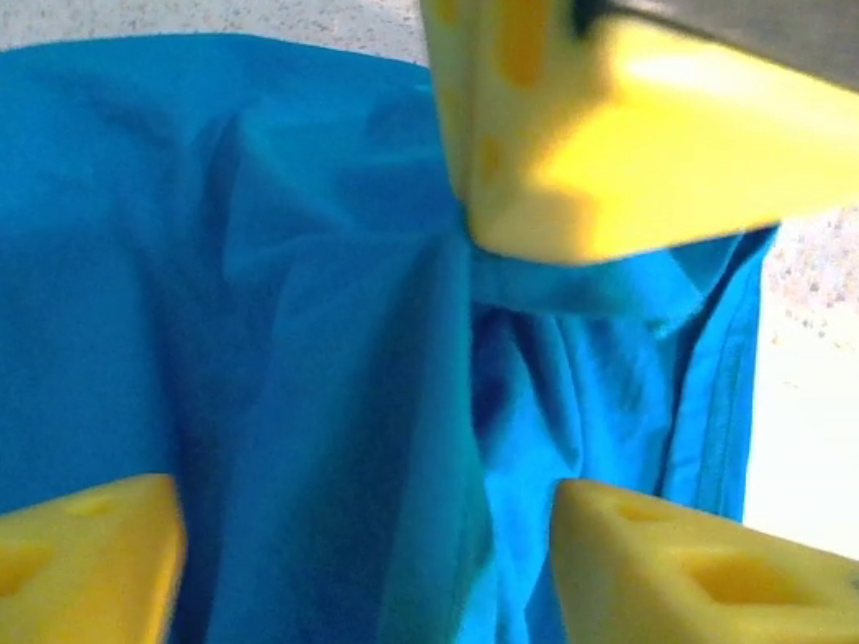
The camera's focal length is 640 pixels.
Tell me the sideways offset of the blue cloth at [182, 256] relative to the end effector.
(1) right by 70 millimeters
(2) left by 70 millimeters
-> 2
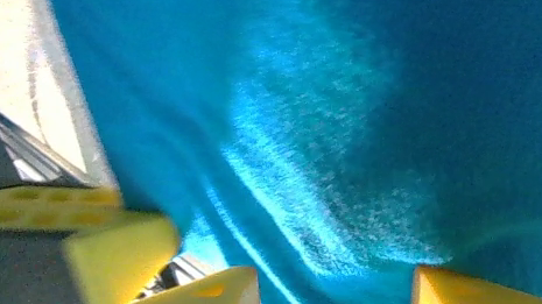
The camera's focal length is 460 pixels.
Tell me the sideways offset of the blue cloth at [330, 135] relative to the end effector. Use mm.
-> left by 1 millimeter
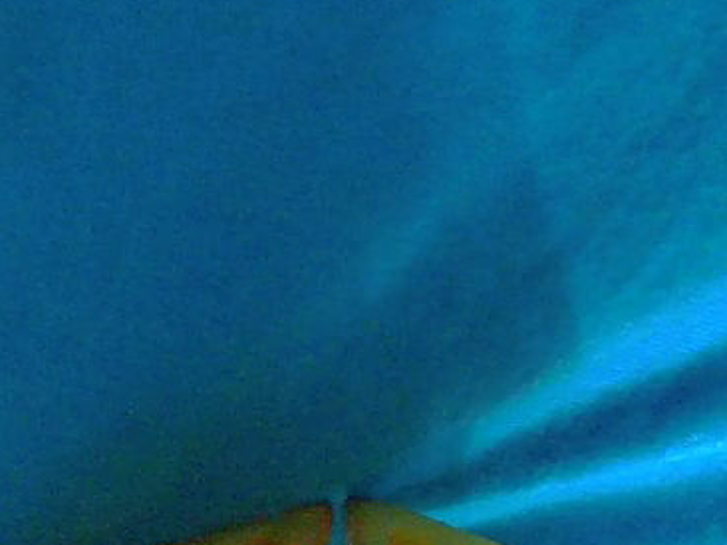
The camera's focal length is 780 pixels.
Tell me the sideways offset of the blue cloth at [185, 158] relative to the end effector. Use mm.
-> left by 11 millimeters
